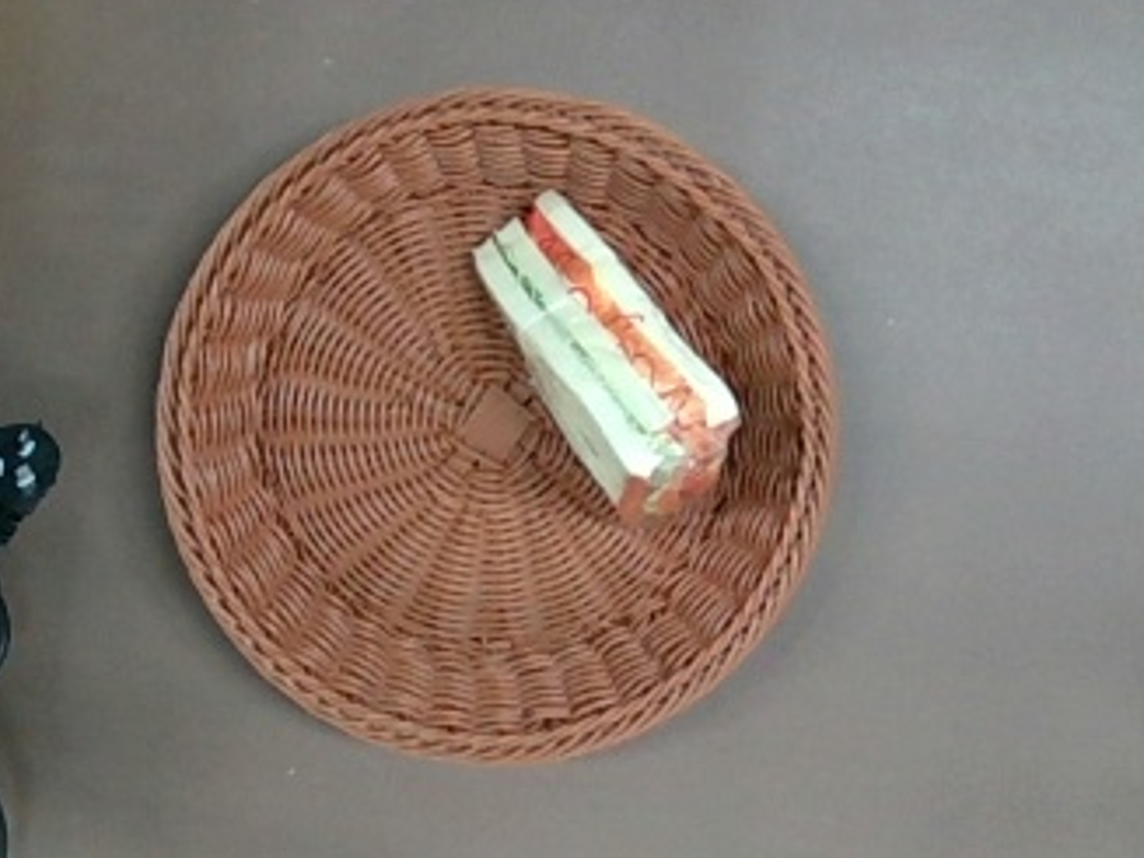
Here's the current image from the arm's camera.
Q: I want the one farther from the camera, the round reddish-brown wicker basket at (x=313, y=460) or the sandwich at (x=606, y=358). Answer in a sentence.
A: The round reddish-brown wicker basket is deeper.
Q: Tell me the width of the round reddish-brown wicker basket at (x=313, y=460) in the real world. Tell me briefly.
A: 11.6 inches or so.
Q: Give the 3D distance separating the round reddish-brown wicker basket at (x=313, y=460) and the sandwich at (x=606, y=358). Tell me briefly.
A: 6.2 inches
